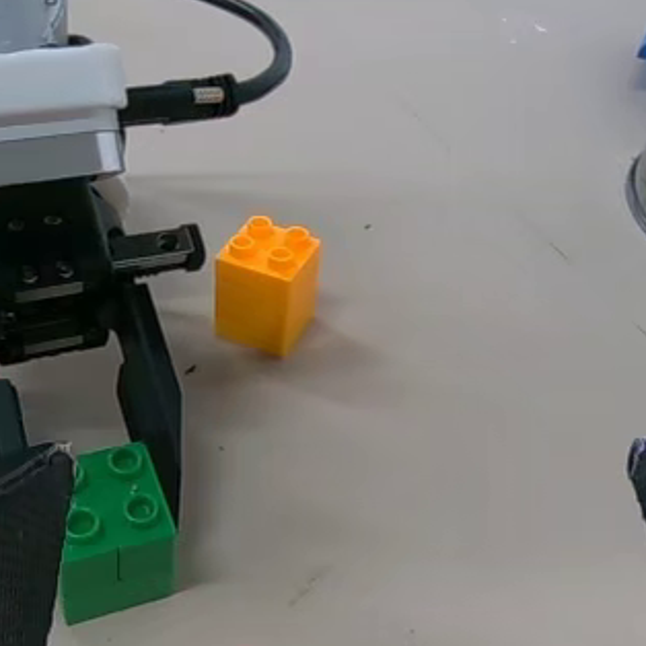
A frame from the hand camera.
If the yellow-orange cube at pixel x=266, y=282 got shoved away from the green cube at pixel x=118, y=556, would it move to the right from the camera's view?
Yes
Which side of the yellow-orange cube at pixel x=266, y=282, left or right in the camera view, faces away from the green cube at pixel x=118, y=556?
Right
